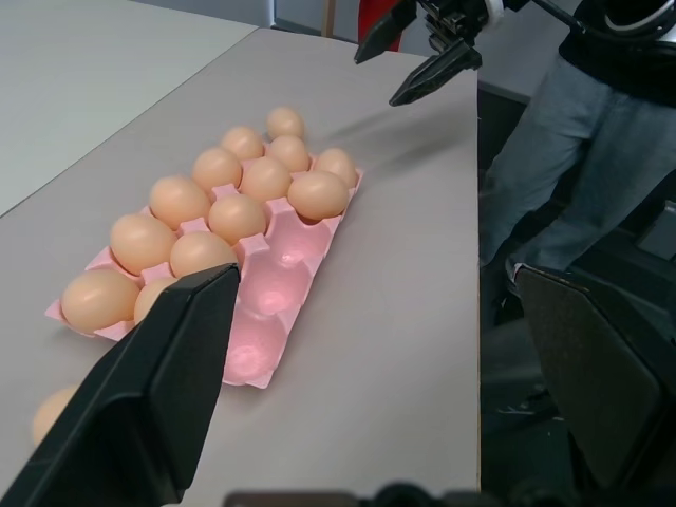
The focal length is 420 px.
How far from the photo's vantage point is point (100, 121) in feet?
1.43

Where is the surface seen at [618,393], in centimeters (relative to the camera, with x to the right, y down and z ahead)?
(4.6, 2.3, 6.8)

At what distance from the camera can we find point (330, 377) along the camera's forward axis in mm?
250

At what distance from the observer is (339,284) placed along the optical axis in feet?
1.00

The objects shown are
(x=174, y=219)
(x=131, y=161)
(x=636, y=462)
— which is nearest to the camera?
(x=636, y=462)

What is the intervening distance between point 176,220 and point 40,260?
10.4 centimetres

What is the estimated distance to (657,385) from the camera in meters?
0.06

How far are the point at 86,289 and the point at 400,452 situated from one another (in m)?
0.19

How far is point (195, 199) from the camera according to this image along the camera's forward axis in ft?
0.98

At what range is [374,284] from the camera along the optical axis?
1.009 feet

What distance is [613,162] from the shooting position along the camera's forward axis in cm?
86.1

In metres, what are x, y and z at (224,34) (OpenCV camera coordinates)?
(-0.182, -0.356, 0.661)

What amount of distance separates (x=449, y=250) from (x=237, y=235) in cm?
17.0

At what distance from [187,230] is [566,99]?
2.777 ft

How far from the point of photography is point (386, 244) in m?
0.34

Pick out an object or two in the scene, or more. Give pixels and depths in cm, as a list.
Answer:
- carton (269, 301): 27.0 cm

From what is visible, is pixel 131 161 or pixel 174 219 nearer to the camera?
pixel 174 219

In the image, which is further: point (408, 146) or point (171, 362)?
point (408, 146)
